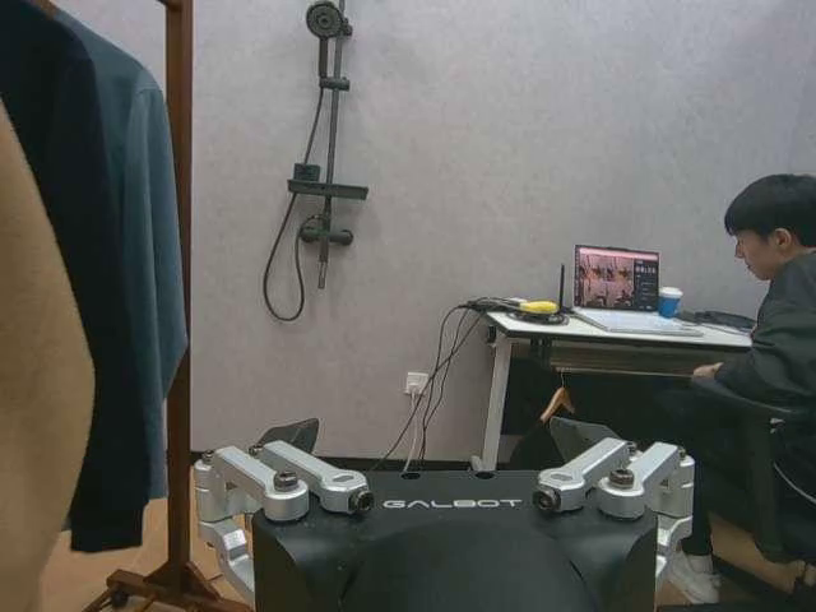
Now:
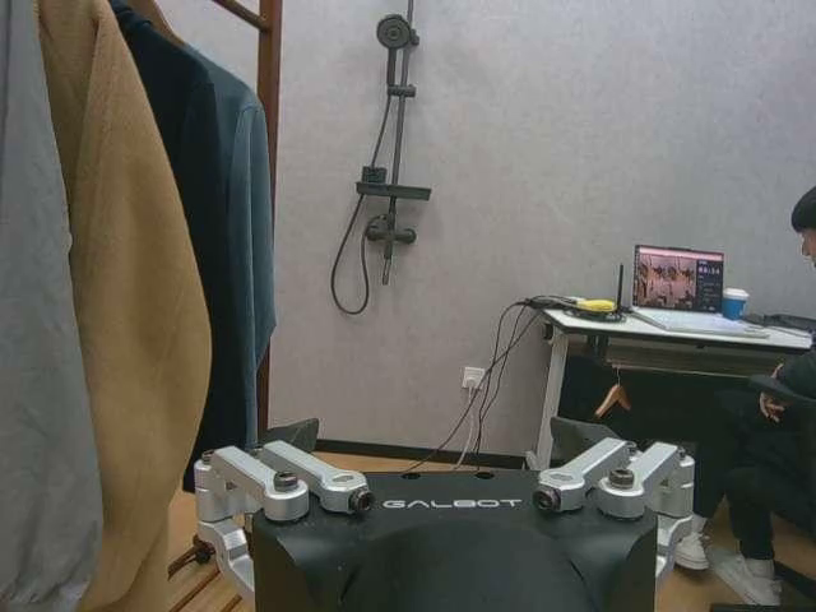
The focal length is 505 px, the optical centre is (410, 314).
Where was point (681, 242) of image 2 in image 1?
[618, 242]
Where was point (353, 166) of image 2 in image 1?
[284, 163]
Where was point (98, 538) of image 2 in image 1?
out of view
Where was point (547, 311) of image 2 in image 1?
[490, 314]
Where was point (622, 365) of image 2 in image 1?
[565, 367]
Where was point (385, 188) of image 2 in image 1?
[319, 186]
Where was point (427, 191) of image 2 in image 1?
[364, 190]
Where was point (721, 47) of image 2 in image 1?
[652, 50]
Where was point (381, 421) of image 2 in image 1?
[321, 432]
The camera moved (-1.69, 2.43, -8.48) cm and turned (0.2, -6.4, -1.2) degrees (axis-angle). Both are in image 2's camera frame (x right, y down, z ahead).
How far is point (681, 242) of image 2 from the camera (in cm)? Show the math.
In image 1: (618, 242)
Lens distortion: small
Without the rotation = (618, 242) rotated by (-0.2, 6.4, 1.2) degrees = (689, 245)
Disparity in x = 689 - 681 = 8 px, too small to triangulate
Depth ~ 198.6 cm
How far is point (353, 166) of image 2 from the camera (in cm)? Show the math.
In image 1: (284, 163)
Lens distortion: small
Without the rotation = (284, 163) rotated by (-0.2, 6.4, 1.2) degrees = (346, 166)
Disparity in x = 346 - 353 = -7 px, too small to triangulate
Depth ~ 194.2 cm
